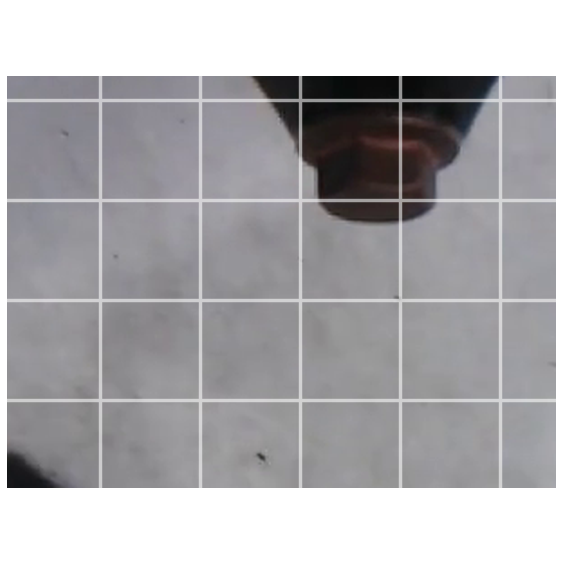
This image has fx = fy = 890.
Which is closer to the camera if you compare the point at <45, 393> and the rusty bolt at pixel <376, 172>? the rusty bolt at pixel <376, 172>
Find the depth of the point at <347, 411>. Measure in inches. around 9.5 inches
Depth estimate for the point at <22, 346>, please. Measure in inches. around 9.8 inches
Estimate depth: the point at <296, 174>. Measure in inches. around 9.3 inches
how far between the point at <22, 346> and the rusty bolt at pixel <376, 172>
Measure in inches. around 6.7 inches
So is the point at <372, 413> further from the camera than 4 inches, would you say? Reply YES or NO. YES
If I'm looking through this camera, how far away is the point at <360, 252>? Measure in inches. around 9.3 inches
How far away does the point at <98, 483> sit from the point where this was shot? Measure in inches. around 9.8 inches
